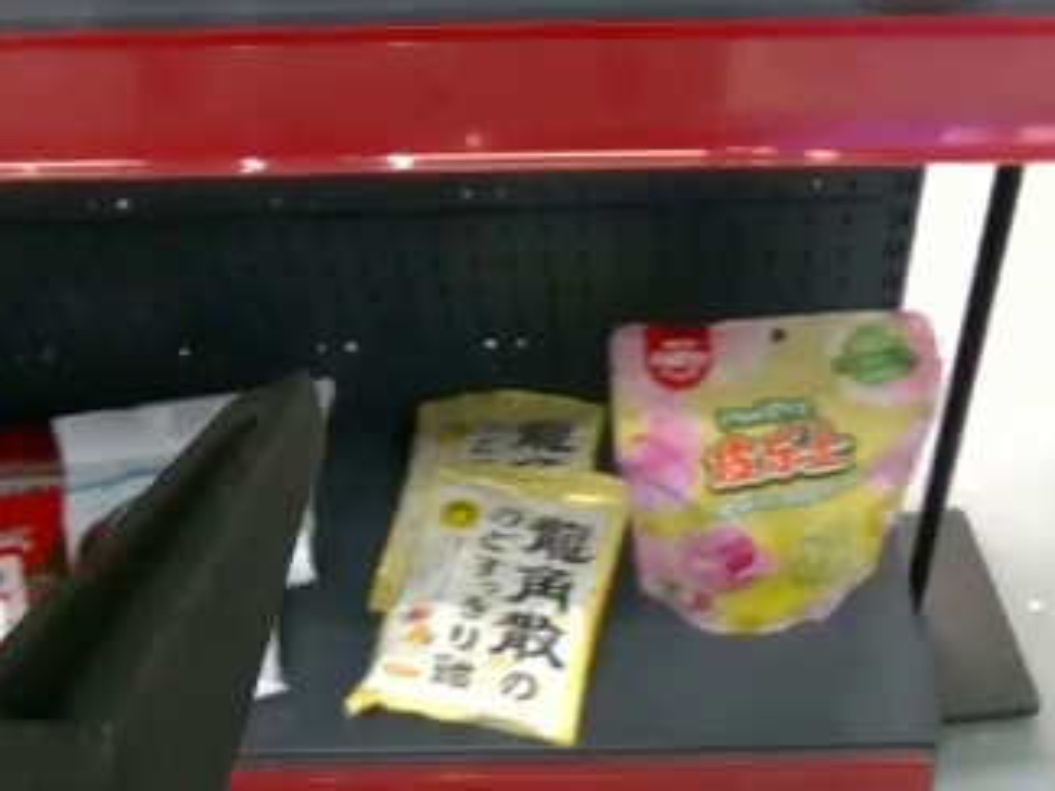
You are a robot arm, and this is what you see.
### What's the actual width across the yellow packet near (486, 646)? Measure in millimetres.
I'd say 122 mm.

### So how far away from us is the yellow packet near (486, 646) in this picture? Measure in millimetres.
Close to 627 mm.

